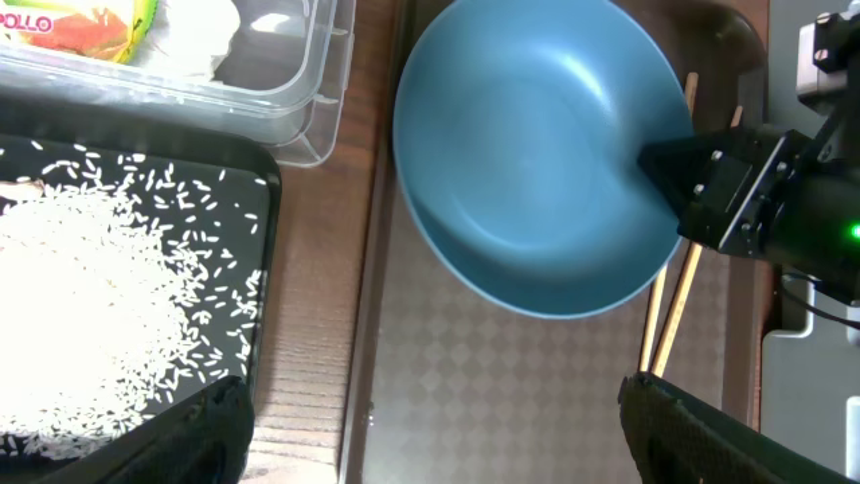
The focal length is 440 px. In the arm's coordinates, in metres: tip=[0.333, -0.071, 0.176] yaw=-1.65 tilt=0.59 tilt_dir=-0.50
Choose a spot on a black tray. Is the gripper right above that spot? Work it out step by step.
Black tray: at (55, 125)
Spot straight below the gripper: (352, 318)
Error right in the image ≈ -0.159 m
Error up in the image ≈ 0.103 m
Image right, in the arm's axes = (cos(yaw), sin(yaw)) = (cos(-1.65), sin(-1.65)) = (-0.079, -0.997)
Image up, in the arm's axes = (-sin(yaw), cos(yaw)) = (0.997, -0.079)
Move = error right × image right + error up × image up = -0.159 × (-0.079, -0.997) + 0.103 × (0.997, -0.079) = (0.115, 0.150) m
Goal = tip + move = (0.333, -0.071) + (0.115, 0.150) = (0.448, 0.079) m
Distance to move = √(0.115² + 0.150²) = 0.189 m
Lined up (within 0.02 m)? 0.189 ≥ 0.02, so no
